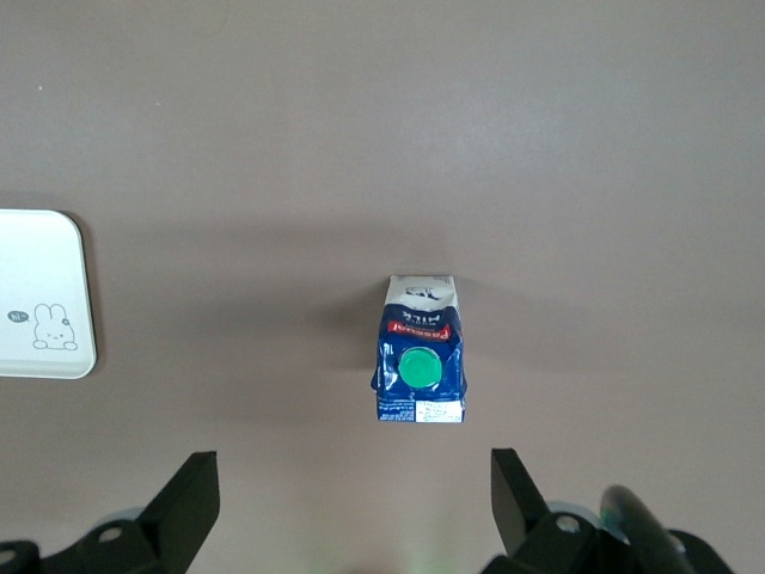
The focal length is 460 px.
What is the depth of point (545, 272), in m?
0.54
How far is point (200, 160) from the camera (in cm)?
53.7
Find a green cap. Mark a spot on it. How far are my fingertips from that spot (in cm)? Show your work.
Where the fingertips would meet: at (354, 457), depth ≈ 16.4 cm
Green cap: at (421, 370), depth ≈ 36.2 cm
Ahead = object depth - fingertip depth = 36.2 - 16.4 = 19.8 cm
Right of the fingertips ≈ 3.9 cm
Down from the fingertips ≈ 0.4 cm
Total distance = √(ahead² + right² + down²) = √(19.8² + 3.9² + 0.4²) = 20.2 cm
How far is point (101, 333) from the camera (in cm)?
59.9
